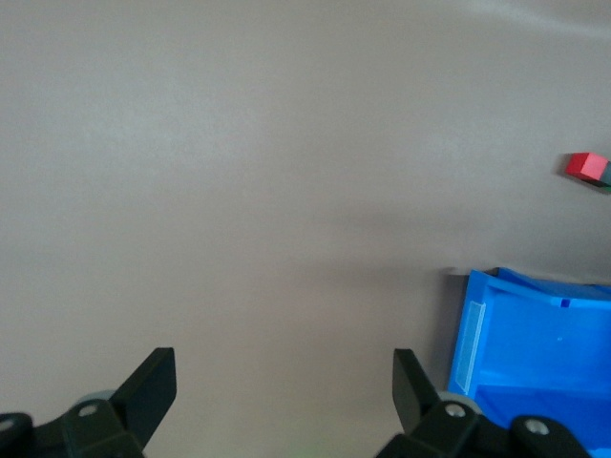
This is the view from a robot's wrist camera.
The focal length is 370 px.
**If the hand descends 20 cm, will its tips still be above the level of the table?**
Yep.

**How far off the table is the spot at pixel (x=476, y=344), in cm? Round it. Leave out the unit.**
7

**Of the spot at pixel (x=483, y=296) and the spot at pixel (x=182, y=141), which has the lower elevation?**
spot at pixel (x=182, y=141)

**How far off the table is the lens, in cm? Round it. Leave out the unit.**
60

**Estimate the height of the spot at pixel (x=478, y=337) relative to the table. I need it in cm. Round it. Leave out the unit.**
7

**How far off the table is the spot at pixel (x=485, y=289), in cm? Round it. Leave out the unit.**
6

